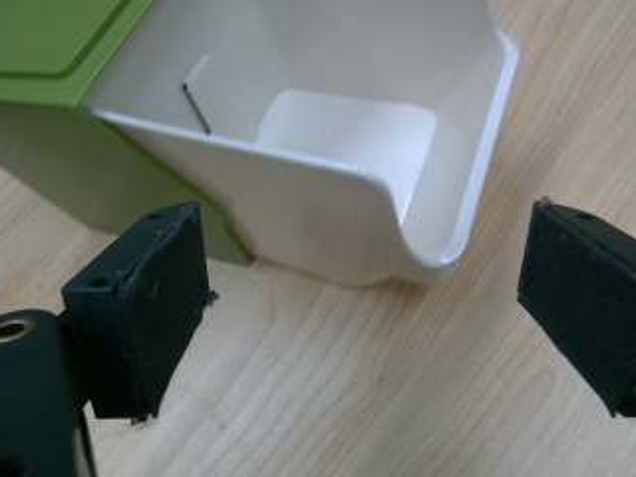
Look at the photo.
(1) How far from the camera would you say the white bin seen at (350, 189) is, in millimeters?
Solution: 141 millimeters.
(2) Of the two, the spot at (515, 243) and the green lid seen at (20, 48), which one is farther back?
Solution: The more distant is the spot at (515, 243).
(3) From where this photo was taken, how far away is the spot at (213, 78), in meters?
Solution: Around 0.238 meters.
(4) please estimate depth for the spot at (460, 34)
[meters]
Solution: Its depth is about 0.228 meters.
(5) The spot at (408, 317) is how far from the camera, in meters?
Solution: Close to 0.212 meters.
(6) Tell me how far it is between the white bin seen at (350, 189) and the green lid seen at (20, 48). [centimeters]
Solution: ~14.5 centimeters
